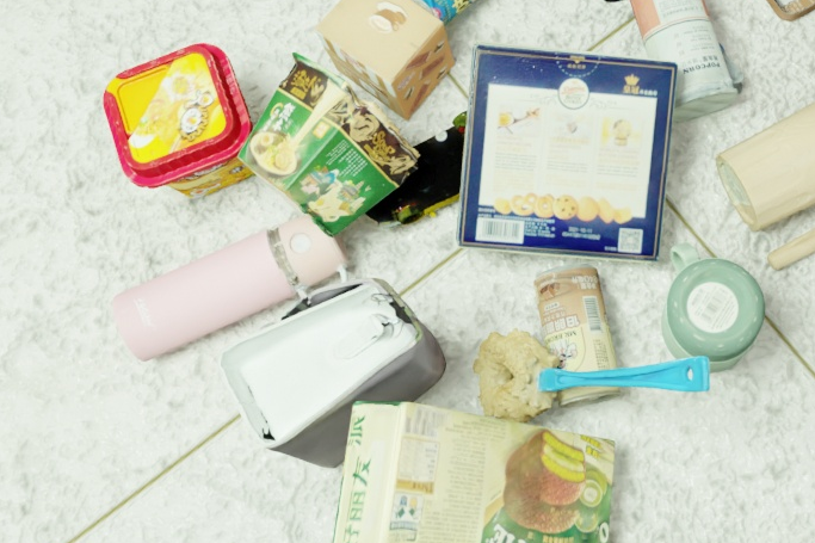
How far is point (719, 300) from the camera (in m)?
0.896
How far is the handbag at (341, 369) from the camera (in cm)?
88.3
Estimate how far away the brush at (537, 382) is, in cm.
87.8
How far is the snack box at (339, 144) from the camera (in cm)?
95.0
